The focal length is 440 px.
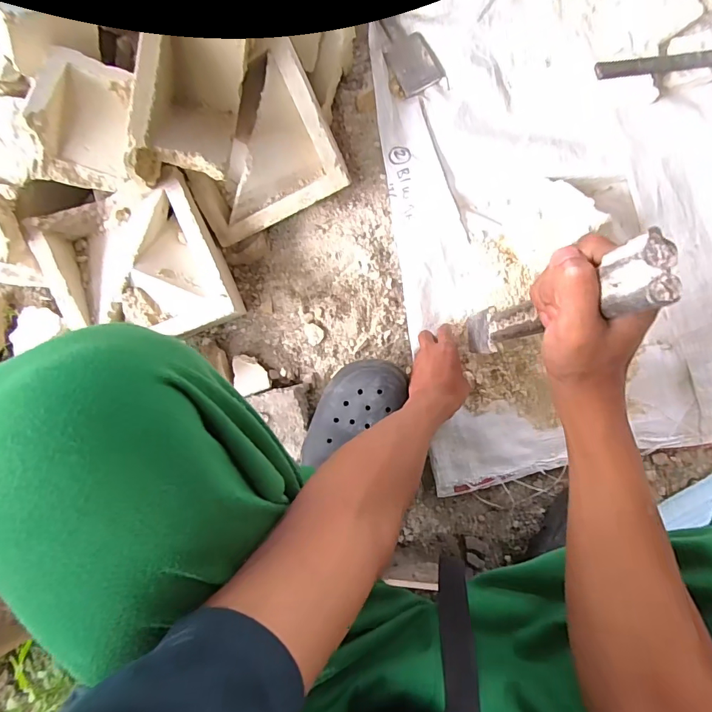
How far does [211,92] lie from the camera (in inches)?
19.53

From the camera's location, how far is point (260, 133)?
559mm

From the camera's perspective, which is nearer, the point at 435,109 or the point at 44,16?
the point at 44,16

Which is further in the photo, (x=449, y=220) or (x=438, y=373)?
(x=449, y=220)

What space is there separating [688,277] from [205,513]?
26.89 inches

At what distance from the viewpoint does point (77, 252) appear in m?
0.586

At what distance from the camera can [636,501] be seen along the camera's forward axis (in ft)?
0.892

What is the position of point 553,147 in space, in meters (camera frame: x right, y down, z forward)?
(0.276, -0.290, 0.613)

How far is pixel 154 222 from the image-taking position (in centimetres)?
55.9

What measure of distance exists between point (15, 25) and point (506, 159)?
0.590m

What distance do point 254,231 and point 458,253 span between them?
289 mm

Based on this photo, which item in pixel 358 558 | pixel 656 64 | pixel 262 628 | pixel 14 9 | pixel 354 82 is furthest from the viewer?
pixel 354 82

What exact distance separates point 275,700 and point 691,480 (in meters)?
0.638

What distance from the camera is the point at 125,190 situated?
551 millimetres

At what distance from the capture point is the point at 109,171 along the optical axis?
1.756 ft

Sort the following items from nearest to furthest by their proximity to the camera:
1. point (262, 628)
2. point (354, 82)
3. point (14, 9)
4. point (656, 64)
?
point (262, 628)
point (14, 9)
point (656, 64)
point (354, 82)

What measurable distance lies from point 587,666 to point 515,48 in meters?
0.729

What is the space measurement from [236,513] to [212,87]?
47.8cm

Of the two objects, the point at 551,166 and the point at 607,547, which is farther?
the point at 551,166

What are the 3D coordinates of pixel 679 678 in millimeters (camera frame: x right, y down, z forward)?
(178, 177, 241)

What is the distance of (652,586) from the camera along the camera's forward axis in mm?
259

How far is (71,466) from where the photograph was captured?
16.0 centimetres

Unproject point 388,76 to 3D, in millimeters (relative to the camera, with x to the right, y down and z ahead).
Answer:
(48, -408, 642)
